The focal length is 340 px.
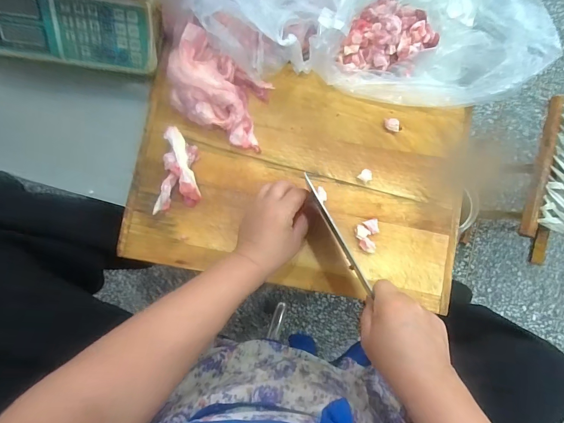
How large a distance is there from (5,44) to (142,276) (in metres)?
0.604

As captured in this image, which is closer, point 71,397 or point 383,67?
point 71,397

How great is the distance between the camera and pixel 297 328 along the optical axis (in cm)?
93.3

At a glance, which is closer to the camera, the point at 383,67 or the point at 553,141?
the point at 383,67

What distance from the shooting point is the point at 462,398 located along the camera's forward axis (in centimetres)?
29.3

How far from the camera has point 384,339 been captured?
324 millimetres

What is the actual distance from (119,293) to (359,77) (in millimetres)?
828

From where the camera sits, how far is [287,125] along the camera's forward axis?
51.6 cm

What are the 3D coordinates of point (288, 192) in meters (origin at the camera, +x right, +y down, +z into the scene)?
(0.010, -0.024, 0.435)

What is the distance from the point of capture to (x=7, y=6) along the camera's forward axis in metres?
0.505

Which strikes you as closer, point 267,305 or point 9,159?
point 9,159

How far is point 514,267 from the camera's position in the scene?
3.108 ft

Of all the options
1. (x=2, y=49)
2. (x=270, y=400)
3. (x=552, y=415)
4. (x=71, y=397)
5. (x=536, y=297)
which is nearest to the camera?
(x=71, y=397)

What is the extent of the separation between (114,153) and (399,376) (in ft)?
2.511

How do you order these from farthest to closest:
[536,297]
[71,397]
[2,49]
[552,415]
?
[536,297] > [2,49] > [552,415] > [71,397]

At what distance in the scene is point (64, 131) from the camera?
28.94 inches

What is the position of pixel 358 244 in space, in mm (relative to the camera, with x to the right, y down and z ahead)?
(112, 48, 484)

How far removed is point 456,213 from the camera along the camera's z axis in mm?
480

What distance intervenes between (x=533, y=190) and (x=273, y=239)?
62.3cm

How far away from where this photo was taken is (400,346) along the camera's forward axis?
1.030 feet

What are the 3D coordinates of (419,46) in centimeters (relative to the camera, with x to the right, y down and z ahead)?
(21.2, -25.1, 52.0)

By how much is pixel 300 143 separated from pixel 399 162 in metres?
0.149

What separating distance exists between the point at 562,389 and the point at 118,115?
0.967m
